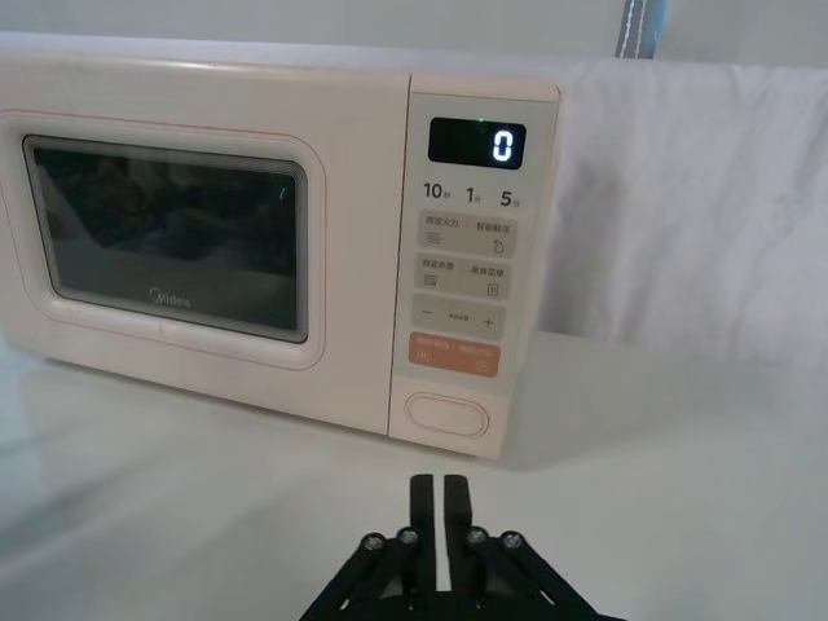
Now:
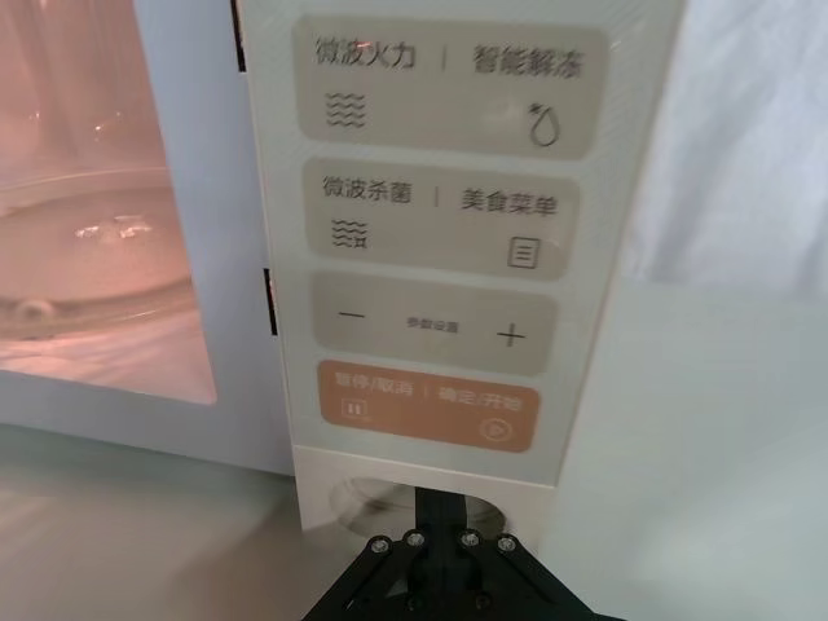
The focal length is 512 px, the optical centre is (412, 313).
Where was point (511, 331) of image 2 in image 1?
[488, 320]
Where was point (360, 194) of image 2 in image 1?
[435, 266]
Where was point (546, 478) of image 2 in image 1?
[502, 391]
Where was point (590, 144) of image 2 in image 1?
[513, 253]
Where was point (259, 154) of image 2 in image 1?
[401, 250]
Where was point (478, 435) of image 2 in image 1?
[475, 368]
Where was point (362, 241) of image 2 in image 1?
[435, 283]
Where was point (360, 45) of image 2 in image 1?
[440, 219]
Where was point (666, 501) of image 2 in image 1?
[584, 446]
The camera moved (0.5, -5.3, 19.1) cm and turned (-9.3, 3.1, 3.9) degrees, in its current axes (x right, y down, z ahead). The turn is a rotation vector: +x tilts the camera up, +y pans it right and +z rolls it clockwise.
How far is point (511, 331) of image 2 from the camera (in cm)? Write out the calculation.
In image 1: (488, 320)
Lens distortion: small
Corrected for the turn = (488, 320) rotated by (9.3, -3.1, -3.9) degrees = (458, 232)
Disparity in y = 232 - 331 = -99 px
Pixels from centre = 232 - 313 = -81 px
Depth = (focal length × move down - pixels from centre × move ahead) / disparity = (512 × (-5.3) - (-81) × 19.1) / (-99) = (-2713.6 - (-1547.1)) / (-99) = -1166.5 / (-99) = 11.8 cm
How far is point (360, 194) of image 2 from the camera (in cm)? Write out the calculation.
In image 1: (435, 266)
Lens distortion: small
Corrected for the turn = (435, 266) rotated by (9.3, -3.1, -3.9) degrees = (401, 180)
Disparity in x = 401 - 360 = 41 px
Pixels from centre = 401 - 412 = -11 px
Depth = (focal length × move right - pixels from centre × move ahead) / disparity = (512 × 0.5 - (-11) × 19.1) / 41 = (256 - (-210.1)) / 41 = 466.1 / 41 = 11.4 cm
